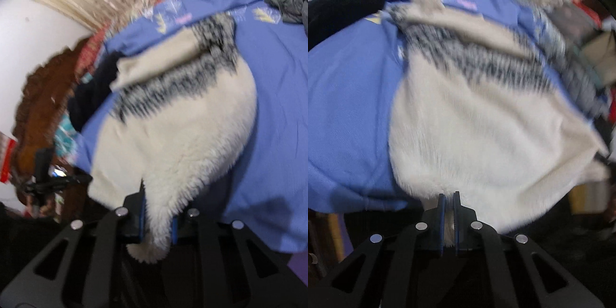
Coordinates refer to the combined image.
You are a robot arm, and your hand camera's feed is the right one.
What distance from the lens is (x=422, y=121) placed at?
14.7 cm

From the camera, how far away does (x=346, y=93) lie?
0.127 m

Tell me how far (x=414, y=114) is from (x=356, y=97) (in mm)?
81

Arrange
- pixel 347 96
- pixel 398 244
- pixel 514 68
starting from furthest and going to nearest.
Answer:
1. pixel 514 68
2. pixel 347 96
3. pixel 398 244

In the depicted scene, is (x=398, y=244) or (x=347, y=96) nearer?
(x=398, y=244)

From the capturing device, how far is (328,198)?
10.4cm

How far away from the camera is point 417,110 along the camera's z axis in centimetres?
14.8

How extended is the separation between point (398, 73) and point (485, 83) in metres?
0.117

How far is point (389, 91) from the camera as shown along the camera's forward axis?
0.152 meters

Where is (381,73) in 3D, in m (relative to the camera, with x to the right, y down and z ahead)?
(-0.103, -0.109, 0.151)

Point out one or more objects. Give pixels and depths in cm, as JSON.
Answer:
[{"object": "blue bedspread", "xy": [330, 114], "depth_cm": 11.4}, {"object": "cream fleece garment", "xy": [471, 133], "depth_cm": 16.3}]

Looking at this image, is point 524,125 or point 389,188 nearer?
point 389,188

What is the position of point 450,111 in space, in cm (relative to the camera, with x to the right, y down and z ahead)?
(-1.3, -4.8, 16.1)

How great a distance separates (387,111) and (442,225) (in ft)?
0.447

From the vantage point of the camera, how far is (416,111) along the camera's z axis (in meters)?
0.148

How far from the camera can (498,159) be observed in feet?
0.549

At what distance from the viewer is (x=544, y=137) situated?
19.5cm
